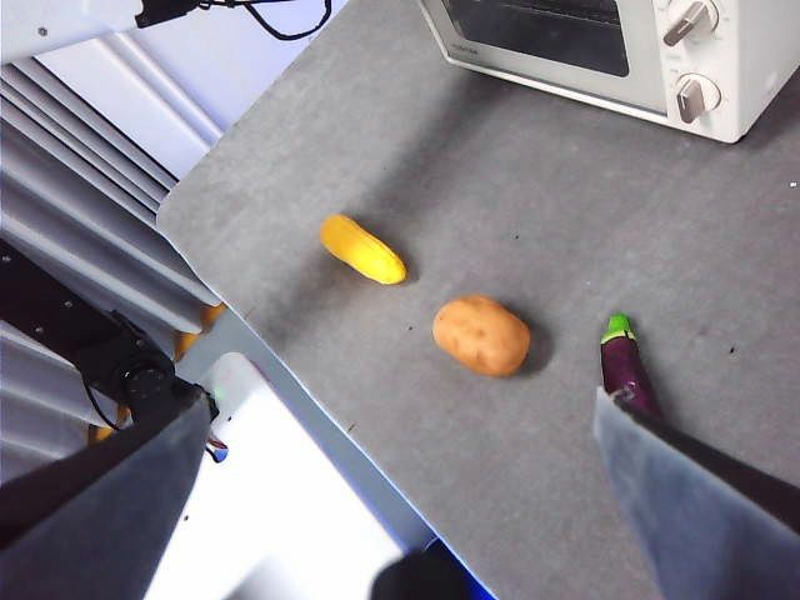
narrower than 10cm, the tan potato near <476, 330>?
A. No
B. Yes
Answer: B
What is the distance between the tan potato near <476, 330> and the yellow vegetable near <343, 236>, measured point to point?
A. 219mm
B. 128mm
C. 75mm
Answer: A
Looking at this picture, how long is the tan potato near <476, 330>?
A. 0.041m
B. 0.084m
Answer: B
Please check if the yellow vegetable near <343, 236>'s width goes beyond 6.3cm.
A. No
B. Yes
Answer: A
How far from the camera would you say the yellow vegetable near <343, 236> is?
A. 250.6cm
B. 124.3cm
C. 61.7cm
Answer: C
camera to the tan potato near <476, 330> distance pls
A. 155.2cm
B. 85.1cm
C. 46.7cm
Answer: C
